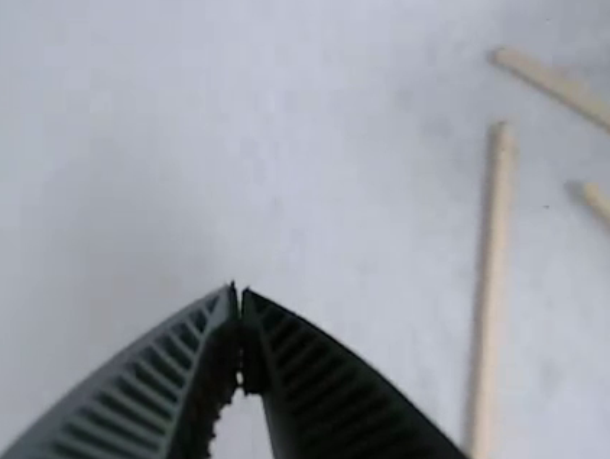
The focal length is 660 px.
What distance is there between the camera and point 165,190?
0.750ft

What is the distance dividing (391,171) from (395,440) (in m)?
0.126

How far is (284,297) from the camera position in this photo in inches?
8.30

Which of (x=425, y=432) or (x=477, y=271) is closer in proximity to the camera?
(x=425, y=432)

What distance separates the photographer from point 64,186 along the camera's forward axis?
0.787 ft

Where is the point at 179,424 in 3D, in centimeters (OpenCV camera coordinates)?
(-1.8, 2.7, 9.4)

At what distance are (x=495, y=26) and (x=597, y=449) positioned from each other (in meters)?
0.125

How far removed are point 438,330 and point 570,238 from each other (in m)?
0.045

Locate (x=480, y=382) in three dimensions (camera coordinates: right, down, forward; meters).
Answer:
(0.049, 0.043, 0.194)

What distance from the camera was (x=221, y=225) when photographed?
221 millimetres

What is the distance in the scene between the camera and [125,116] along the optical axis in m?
0.239

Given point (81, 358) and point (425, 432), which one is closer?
point (425, 432)

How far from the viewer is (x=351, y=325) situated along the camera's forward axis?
205 mm

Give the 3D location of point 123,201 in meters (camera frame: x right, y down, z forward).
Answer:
(-0.065, -0.010, 0.232)

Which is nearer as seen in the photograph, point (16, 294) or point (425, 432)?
point (425, 432)

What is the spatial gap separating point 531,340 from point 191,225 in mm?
111

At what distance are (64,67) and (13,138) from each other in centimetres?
3.4

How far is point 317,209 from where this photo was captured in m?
0.213

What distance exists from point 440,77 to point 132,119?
111 millimetres

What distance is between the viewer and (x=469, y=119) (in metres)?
0.205

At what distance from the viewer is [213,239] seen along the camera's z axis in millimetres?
220
